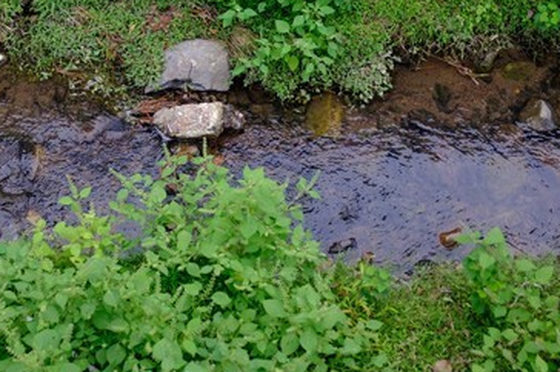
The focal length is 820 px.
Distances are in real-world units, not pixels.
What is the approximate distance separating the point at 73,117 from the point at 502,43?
9.10ft

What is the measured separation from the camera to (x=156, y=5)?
207 inches

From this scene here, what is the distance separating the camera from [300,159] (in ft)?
16.2

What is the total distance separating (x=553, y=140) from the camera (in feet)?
16.9

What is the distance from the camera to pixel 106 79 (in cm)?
513

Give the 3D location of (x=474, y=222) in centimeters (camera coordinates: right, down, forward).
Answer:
(108, 20, 477)

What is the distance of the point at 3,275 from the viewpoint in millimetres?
3139

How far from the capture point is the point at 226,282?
11.2ft

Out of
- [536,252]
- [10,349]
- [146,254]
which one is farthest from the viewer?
[536,252]

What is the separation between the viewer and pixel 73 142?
490cm

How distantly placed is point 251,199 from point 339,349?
0.70m

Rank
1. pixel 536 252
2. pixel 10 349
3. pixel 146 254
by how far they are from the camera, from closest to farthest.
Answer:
pixel 10 349, pixel 146 254, pixel 536 252

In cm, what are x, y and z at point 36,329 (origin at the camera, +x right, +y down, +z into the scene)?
(-91, 54, 302)

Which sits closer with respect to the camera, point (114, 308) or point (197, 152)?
point (114, 308)

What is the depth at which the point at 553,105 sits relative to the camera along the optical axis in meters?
5.27

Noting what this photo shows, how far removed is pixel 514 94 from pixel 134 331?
3.23 m

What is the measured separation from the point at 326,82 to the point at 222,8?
0.82m

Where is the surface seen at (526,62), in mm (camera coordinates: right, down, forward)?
(1574, -801, 5440)

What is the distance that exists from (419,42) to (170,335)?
3010 mm

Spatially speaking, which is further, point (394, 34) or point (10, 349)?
point (394, 34)

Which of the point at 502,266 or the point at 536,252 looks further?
the point at 536,252

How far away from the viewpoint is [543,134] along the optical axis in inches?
203

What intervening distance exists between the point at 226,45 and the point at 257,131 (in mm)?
594
